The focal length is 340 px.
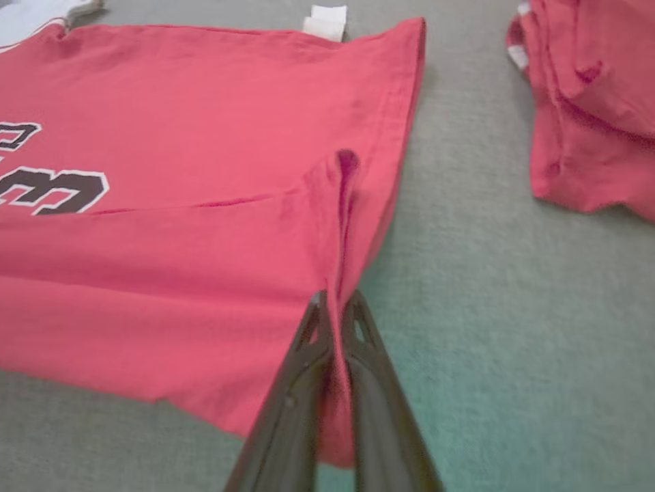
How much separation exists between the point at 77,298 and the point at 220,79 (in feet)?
0.501

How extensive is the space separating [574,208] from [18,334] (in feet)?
0.837

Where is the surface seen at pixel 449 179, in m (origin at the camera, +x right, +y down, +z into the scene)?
(0.062, -0.034, 0.173)

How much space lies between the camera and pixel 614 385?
0.412ft

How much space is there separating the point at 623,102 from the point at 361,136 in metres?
0.118

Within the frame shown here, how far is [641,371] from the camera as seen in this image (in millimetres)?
127

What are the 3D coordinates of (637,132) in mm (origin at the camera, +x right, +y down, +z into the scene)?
(140, -51, 149)

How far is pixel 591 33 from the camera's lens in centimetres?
16.5

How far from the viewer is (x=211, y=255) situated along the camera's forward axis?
147mm

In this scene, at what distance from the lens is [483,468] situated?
11.9 centimetres

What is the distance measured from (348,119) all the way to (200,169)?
0.084 m

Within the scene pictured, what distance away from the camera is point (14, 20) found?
0.277 meters

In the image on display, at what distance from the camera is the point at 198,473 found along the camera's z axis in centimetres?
12.7

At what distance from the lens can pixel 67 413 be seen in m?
0.140

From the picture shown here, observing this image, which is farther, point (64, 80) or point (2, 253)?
point (64, 80)

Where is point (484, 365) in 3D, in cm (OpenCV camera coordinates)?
(6.5, 4.9, 13.3)

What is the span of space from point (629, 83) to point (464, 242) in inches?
4.11

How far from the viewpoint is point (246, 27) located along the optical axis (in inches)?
10.00

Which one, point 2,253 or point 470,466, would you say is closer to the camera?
point 470,466

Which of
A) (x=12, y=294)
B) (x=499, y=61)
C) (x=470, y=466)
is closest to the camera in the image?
(x=470, y=466)

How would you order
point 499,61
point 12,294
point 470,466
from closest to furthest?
point 470,466 → point 12,294 → point 499,61

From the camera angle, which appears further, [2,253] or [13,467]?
[2,253]

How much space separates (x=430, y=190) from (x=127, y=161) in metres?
0.163
